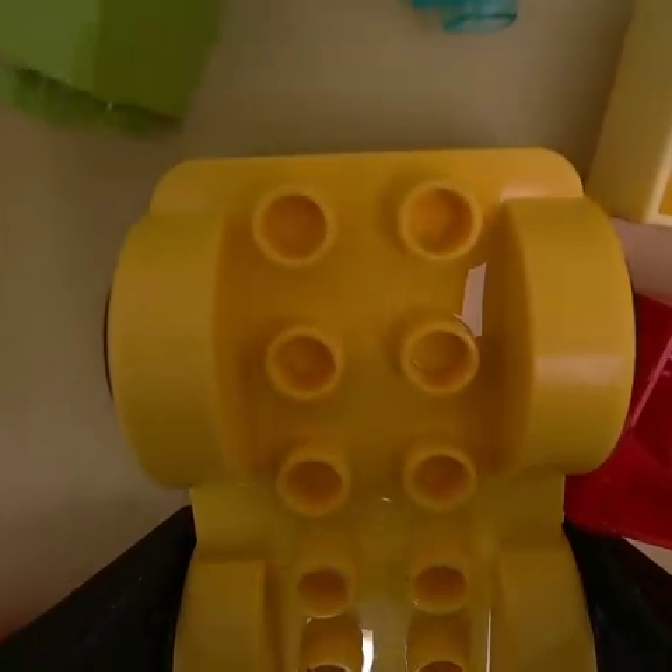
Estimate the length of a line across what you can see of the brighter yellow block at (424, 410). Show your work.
Real size ≈ 5.2 cm
Opposite edges: (118, 410), (625, 410)
Size in the image = 625 - 118 = 507 px
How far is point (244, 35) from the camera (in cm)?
7.8
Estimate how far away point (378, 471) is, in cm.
6.5
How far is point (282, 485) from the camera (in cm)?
6.2
